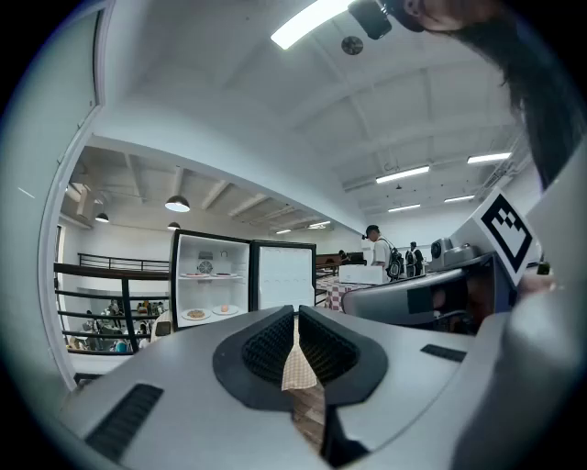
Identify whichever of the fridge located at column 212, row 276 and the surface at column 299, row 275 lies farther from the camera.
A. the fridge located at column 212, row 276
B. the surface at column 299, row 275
B
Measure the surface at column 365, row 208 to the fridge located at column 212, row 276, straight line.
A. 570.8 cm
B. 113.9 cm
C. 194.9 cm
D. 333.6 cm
A
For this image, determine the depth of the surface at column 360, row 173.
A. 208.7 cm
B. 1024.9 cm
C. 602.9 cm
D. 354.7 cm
D
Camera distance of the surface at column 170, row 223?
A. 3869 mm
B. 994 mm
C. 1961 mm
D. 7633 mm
A
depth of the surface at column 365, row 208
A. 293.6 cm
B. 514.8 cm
B
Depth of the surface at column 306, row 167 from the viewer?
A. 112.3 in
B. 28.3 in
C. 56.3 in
A
